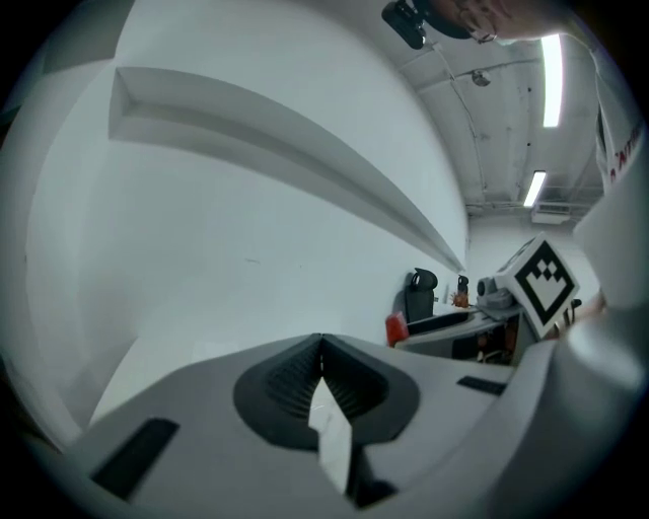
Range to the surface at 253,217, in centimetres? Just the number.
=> 44.3
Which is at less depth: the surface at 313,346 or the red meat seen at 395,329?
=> surface at 313,346
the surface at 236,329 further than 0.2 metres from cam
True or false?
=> true
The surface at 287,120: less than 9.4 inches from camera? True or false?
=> false
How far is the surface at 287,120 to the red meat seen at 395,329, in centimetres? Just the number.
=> 58.2
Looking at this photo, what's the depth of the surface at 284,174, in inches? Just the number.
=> 19.2
